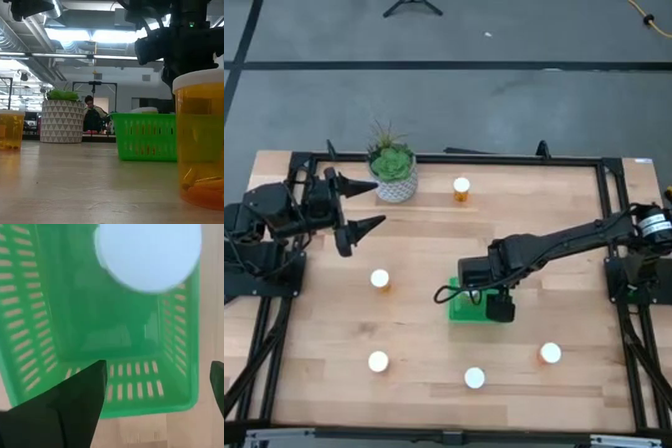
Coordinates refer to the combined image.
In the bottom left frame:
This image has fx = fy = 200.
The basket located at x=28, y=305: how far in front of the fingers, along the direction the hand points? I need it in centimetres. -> 4.0 cm or so.
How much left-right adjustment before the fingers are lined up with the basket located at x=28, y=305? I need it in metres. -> Looks like 0.087 m to the left.
